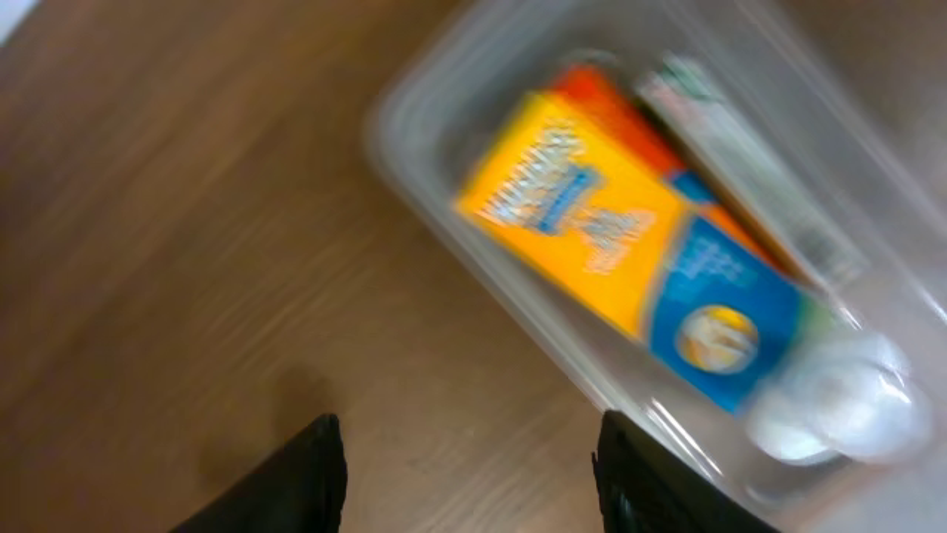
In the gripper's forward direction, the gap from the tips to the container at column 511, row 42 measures twenty-two centimetres.
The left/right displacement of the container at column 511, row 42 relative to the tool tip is two centimetres right.
